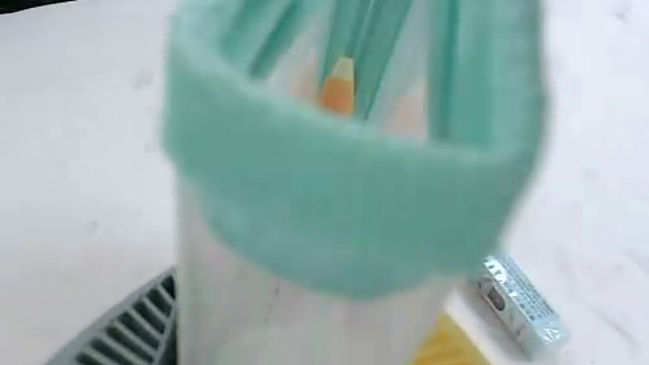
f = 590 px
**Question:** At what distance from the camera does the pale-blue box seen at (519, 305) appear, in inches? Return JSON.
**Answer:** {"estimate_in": 9.7}

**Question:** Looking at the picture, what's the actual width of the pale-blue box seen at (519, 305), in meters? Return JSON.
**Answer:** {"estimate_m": 0.020}

